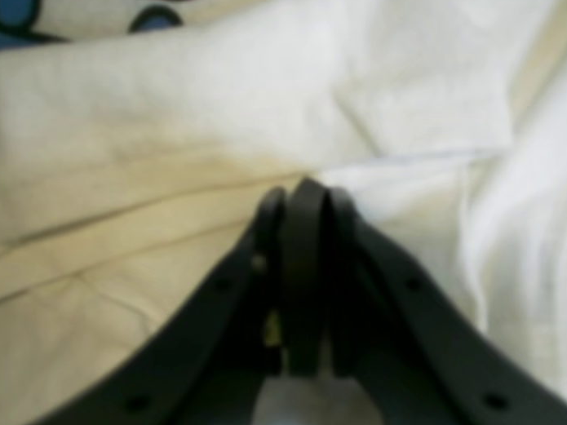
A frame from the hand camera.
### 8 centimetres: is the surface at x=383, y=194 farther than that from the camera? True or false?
True

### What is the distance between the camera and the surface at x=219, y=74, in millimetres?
The surface at x=219, y=74 sits about 129 millimetres away.

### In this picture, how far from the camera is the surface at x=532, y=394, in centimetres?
The depth is 6 centimetres.

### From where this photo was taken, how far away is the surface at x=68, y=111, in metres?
I'd estimate 0.13 metres.

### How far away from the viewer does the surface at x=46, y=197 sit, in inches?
Approximately 5 inches.

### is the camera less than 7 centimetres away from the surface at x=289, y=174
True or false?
False

